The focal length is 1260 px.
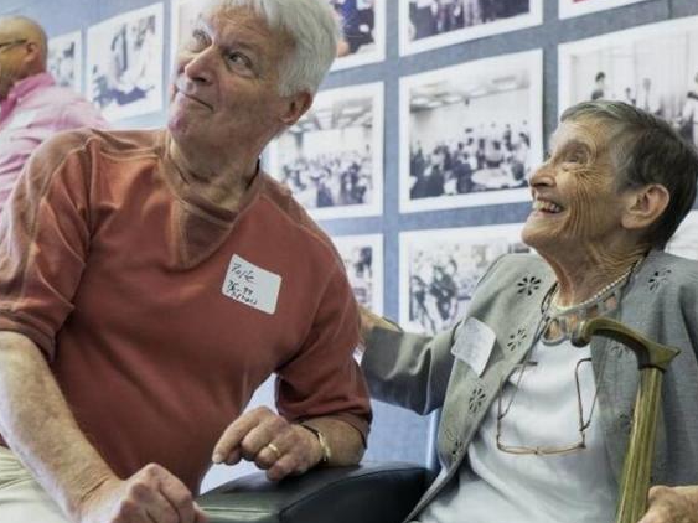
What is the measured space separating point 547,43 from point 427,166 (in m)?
0.53

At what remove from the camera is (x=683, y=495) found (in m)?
1.71

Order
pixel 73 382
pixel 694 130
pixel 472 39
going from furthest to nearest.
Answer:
pixel 472 39
pixel 694 130
pixel 73 382

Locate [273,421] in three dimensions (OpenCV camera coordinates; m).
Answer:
(-0.12, 0.26, 1.99)

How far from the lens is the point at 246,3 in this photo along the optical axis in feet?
7.10

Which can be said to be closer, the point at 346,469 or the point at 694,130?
the point at 346,469

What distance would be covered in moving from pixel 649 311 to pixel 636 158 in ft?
0.96

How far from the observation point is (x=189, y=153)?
2107 mm

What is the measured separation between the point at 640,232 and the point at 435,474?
553 mm

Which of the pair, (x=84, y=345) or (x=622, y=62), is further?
(x=622, y=62)

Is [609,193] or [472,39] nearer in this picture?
[609,193]

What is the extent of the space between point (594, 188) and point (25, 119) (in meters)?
2.64

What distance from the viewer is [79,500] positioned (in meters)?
1.77

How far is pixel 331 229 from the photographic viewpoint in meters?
3.85

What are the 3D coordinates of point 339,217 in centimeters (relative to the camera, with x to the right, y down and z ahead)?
(-3, -13, 382)

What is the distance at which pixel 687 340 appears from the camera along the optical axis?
1.91m

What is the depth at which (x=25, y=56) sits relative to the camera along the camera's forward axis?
4512mm

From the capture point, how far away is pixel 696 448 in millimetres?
1859

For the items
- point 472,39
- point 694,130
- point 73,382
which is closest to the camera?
point 73,382

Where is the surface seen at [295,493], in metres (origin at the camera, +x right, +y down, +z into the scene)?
(-0.08, 0.35, 1.89)

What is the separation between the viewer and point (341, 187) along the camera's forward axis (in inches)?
150

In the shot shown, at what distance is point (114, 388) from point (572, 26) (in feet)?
5.45

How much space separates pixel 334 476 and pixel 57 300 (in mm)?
517
